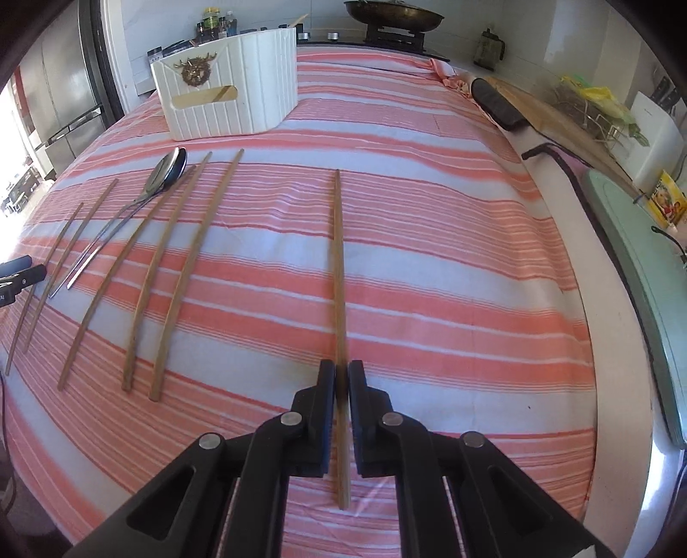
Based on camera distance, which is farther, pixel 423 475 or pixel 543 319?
pixel 543 319

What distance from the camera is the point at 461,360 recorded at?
132 millimetres

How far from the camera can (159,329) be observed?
0.440 feet

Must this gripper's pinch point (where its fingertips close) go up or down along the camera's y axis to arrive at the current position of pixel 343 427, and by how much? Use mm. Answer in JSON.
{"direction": "down", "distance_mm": 25}

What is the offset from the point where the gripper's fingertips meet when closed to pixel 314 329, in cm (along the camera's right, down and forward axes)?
(-1.4, -1.9, 1.1)

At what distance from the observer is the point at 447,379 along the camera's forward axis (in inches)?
4.99

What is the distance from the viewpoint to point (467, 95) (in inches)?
15.55

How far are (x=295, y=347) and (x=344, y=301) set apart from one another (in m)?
0.038

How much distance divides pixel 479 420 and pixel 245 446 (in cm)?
11.4

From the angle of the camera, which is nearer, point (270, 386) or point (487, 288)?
point (270, 386)

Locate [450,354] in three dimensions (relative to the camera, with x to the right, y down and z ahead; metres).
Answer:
(0.061, 0.032, 0.134)

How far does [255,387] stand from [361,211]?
0.137m

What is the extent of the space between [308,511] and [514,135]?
0.428 meters

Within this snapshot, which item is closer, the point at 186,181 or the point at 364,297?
the point at 364,297

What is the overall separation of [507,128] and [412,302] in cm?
31.5

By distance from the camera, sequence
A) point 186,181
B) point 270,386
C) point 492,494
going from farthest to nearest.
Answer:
point 186,181 > point 270,386 > point 492,494

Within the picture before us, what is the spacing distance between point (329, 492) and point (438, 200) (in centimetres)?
21.3

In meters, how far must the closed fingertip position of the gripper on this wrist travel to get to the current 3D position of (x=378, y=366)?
0.019

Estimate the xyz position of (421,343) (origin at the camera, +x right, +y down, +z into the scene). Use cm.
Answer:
(4.5, 2.5, 13.7)

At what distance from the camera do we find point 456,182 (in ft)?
0.687

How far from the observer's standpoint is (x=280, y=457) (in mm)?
57

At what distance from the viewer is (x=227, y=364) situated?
12.7 cm

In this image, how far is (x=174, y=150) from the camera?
199mm

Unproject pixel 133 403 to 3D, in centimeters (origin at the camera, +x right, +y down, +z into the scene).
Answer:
(-11.9, 6.2, 10.9)

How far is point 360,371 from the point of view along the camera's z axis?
107 millimetres

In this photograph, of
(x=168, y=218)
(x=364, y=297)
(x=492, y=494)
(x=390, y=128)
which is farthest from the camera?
(x=390, y=128)

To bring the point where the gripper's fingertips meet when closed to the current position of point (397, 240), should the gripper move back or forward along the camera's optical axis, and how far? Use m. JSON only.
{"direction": "forward", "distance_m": 0.043}
